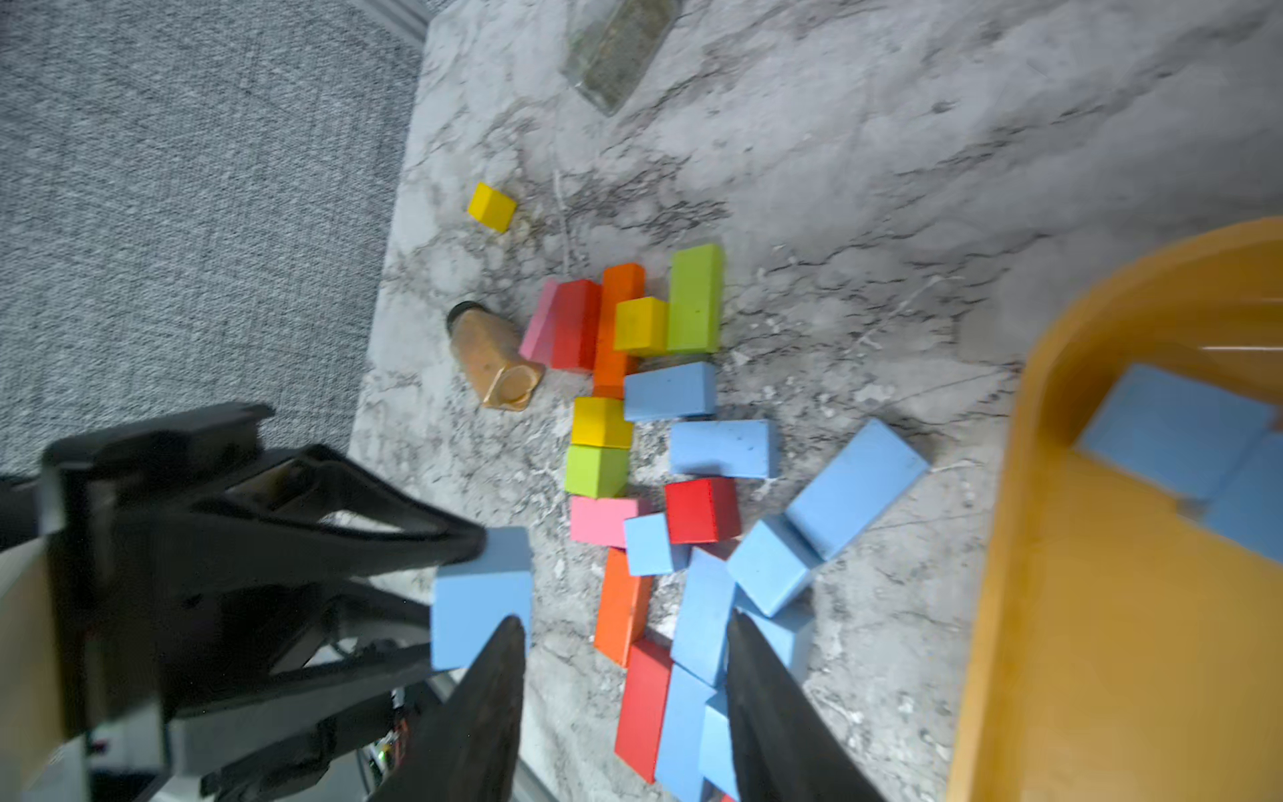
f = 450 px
Input: Suppose the blue block at x=875, y=469 got nudged directly toward the yellow block at x=643, y=313. Would it move to the left or right in the image?
Output: left
Input: If this photo were mirrored horizontally, which would appear on the right, the blue block at x=875, y=469 or the yellow block at x=643, y=313?
Output: the yellow block
Input: Trimming the image upward from its lower edge, which of the yellow block at x=643, y=313 or the blue block at x=875, y=469 is the first to be trimmed off?
Output: the blue block
